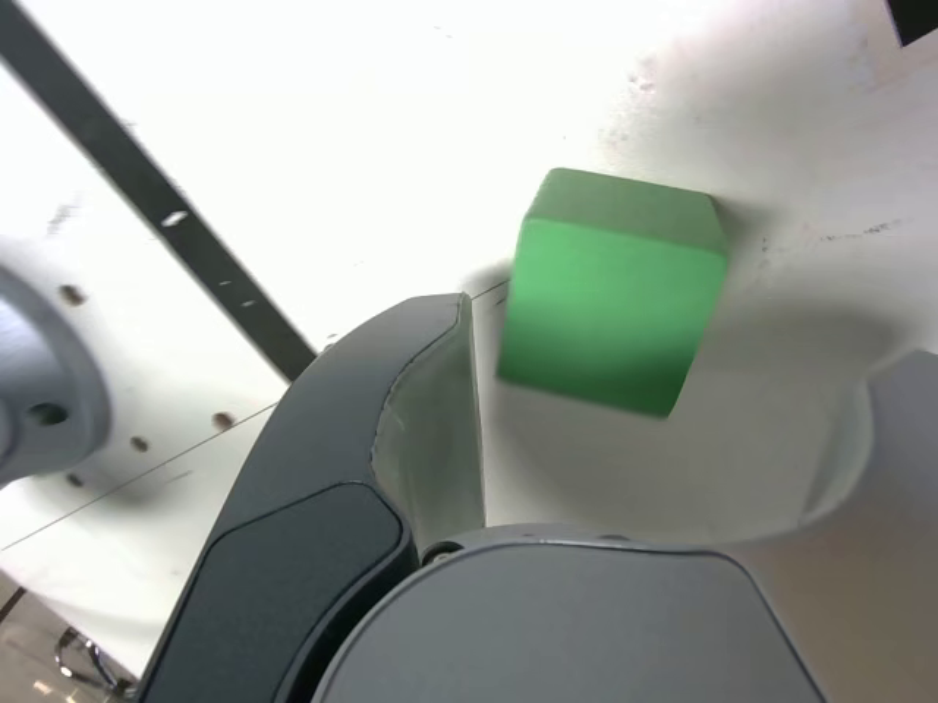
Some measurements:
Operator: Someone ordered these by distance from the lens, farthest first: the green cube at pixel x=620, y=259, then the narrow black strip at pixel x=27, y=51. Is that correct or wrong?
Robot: wrong
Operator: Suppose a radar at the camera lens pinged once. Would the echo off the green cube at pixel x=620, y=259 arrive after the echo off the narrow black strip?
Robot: no
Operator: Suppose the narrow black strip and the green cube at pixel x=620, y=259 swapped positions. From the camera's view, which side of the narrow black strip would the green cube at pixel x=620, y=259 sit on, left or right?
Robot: left
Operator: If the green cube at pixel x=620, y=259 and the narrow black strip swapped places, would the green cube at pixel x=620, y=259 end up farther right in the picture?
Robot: no
